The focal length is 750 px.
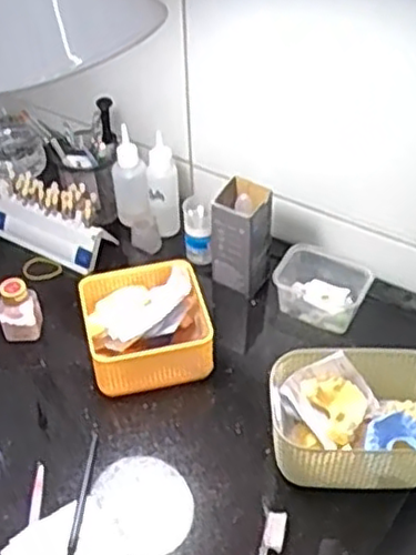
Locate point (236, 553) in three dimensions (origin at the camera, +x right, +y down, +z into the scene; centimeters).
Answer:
(2.7, 25.7, 67.8)

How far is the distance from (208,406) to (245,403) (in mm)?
41

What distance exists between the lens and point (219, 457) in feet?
2.479

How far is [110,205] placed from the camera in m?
1.076

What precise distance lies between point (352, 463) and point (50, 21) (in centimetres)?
48.6

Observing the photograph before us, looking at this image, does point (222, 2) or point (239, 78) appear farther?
point (239, 78)

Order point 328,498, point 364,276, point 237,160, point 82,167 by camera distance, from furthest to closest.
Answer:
point 237,160 → point 82,167 → point 364,276 → point 328,498

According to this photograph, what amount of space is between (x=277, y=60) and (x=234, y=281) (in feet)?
0.919

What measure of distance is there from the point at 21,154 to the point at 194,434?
572 mm

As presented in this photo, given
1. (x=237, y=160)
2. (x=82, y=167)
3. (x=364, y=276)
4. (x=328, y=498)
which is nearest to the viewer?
(x=328, y=498)

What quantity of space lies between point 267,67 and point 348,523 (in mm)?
574

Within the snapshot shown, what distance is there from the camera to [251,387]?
81.7 cm

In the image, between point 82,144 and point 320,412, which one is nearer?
point 320,412

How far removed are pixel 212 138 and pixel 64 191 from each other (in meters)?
0.246

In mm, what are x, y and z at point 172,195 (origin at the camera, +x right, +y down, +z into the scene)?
(-47, -105, 991)

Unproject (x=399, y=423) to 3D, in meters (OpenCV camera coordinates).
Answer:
(0.182, 0.139, 0.709)

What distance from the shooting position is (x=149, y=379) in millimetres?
809

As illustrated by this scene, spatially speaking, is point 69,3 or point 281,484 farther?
point 69,3

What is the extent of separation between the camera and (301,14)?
90.5 centimetres

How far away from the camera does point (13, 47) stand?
72.0 cm

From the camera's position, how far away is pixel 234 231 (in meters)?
0.878

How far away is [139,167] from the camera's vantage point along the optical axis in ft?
3.256

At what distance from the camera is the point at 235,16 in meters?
0.922
